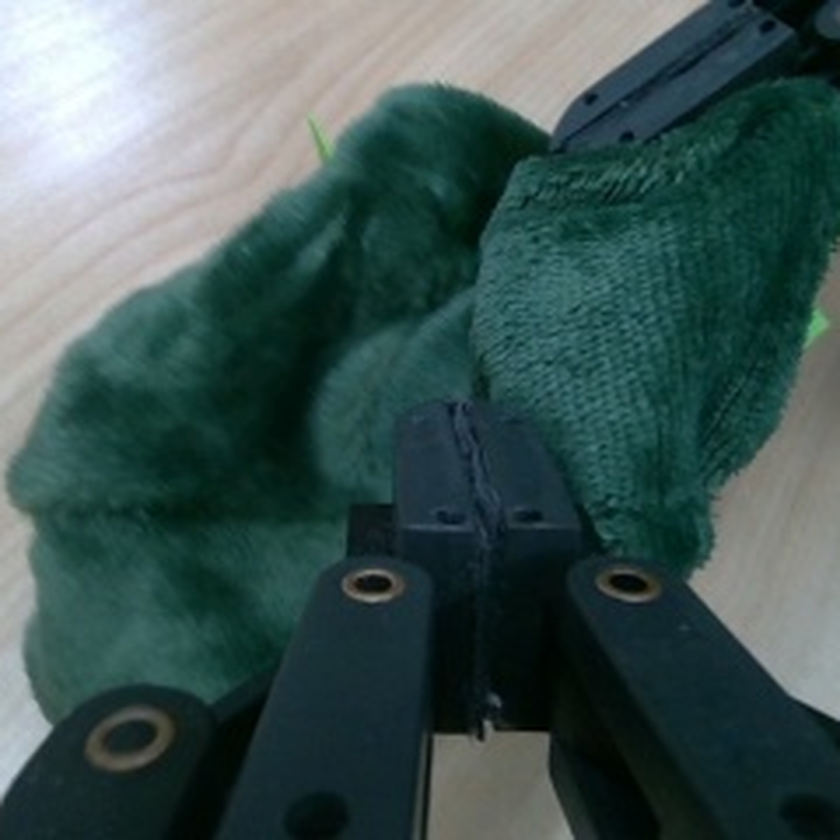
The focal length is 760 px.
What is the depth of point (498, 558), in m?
0.079
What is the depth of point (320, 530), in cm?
13.2
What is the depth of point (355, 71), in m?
0.277
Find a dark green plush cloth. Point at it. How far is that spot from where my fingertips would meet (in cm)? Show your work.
Where the fingertips would meet: pixel (447, 463), depth ≈ 11.2 cm
Dark green plush cloth: pixel (582, 288), depth ≈ 10.2 cm
Ahead = object depth - fingertip depth = 10.2 - 11.2 = -1.0 cm
Right of the fingertips ≈ 1.7 cm
Down from the fingertips ≈ -2.4 cm
Straight-line distance = √(ahead² + right² + down²) = √((-1.0)² + 1.7² + (-2.4)²) = 3.1 cm
